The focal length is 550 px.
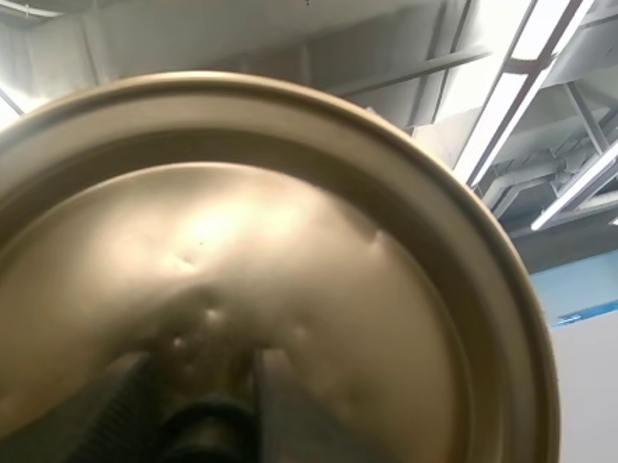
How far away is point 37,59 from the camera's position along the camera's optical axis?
2.098m

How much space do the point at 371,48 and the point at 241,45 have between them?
1.848 ft

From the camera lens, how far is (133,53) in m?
2.165

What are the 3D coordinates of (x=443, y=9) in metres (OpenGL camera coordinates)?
(0.544, 0.902, -2.276)

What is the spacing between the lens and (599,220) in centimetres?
503.3

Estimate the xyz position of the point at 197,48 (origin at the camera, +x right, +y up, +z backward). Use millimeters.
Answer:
(-453, 744, -2211)

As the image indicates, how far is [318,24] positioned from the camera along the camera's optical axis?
2232mm

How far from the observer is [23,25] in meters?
2.003

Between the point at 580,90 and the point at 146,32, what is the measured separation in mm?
2679

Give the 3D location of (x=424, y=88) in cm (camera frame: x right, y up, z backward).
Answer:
(54.8, 68.2, -267.4)

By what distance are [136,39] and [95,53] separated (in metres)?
0.175

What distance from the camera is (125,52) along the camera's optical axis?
2.152m

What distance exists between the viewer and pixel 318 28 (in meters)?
2.251

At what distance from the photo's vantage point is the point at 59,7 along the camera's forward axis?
6.555ft

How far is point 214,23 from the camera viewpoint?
83.95 inches
